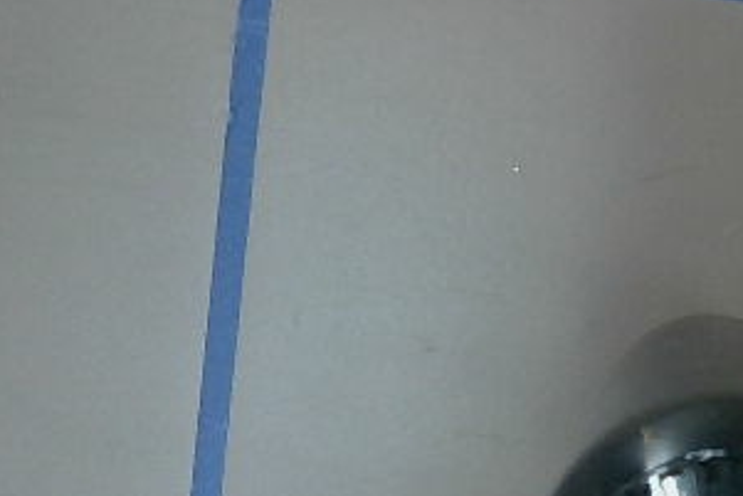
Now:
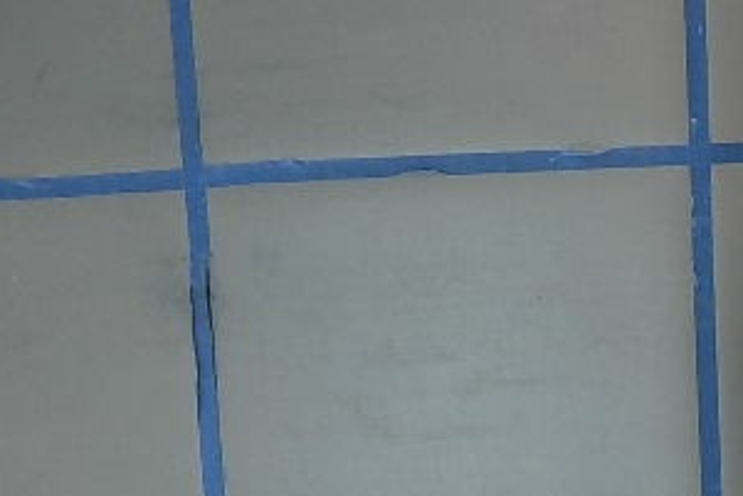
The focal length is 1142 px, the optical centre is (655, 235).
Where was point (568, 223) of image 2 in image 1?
out of view
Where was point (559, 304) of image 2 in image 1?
[25, 112]
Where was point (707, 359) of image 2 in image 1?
[232, 232]
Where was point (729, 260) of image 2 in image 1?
[285, 90]
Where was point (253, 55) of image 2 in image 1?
out of view
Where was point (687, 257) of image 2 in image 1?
[223, 75]
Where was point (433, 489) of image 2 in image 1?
out of view
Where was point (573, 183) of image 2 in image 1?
out of view
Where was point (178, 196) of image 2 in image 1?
out of view
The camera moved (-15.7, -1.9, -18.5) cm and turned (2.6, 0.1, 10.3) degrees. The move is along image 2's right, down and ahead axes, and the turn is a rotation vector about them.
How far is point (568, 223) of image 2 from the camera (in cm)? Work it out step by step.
Same point in image 1: out of view, so can't triangulate
Depth by eye: about 54.5 cm
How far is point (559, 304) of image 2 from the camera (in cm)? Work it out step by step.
Same point in image 1: (25, 112)
Lens distortion: small
Without the rotation = (25, 112) rotated by (-2.6, -0.1, -10.3) degrees = (16, 278)
Disparity in x = 16 - 559 = -543 px
Pixels from centre = 16 - 655 = -639 px
Depth = (focal length * move right - pixels from centre * move ahead) / disparity = (1142 * (-15.7) - (-639) * (-18.5)) / (-543) = (-17929.4 - 11821.5) / (-543) = -29750.9 / (-543) = 54.8 cm
